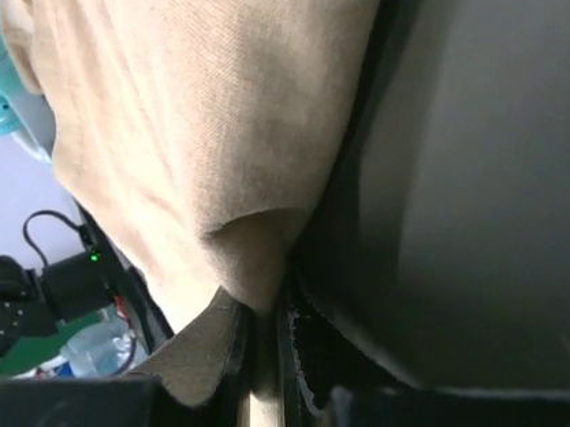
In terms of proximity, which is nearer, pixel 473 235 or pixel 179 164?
pixel 473 235

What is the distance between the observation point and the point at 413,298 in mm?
103

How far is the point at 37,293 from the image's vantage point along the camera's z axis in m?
0.499

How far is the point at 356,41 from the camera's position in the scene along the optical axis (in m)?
0.087

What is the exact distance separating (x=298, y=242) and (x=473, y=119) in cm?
7.4

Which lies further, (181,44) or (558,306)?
(181,44)

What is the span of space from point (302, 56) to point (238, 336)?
0.162ft

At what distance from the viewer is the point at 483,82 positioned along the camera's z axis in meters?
0.069

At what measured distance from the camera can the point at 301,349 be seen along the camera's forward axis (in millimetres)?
88

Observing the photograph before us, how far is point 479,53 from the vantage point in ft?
0.224

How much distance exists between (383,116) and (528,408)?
6.4 cm

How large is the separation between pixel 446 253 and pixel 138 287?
427mm

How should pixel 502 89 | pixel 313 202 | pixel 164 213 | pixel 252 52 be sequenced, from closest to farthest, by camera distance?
pixel 502 89 < pixel 252 52 < pixel 313 202 < pixel 164 213

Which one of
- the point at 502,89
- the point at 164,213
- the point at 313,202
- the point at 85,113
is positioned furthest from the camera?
the point at 85,113

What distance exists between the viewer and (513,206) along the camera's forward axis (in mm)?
73

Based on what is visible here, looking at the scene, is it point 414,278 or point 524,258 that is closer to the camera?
point 524,258

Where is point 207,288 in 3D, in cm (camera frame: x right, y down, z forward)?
(-2.8, 2.7, 19.4)

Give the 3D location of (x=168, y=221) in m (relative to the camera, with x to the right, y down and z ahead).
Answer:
(-0.043, 0.003, 0.198)

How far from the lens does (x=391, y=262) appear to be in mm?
105

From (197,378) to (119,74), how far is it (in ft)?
0.461

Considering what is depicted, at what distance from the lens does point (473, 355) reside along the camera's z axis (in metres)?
0.093

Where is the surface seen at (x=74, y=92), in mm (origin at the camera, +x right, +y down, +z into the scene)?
(-96, -56, 243)
